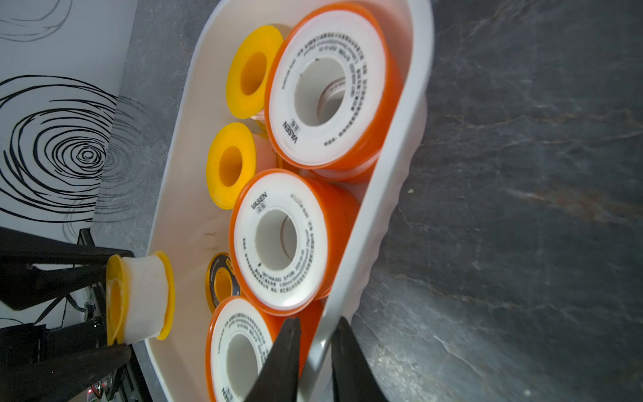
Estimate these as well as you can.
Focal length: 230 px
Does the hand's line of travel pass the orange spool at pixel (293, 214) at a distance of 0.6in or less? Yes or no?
No

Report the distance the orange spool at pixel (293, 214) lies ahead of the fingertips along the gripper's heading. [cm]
Close to 3.7cm.

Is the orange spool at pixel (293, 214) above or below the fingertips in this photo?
In the photo, the orange spool at pixel (293, 214) is above the fingertips.

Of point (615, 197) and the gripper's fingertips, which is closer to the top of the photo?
Point (615, 197) is nearer the top of the photo than the gripper's fingertips.

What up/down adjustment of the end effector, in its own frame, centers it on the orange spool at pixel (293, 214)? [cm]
It's 3.1cm up in the gripper's frame.

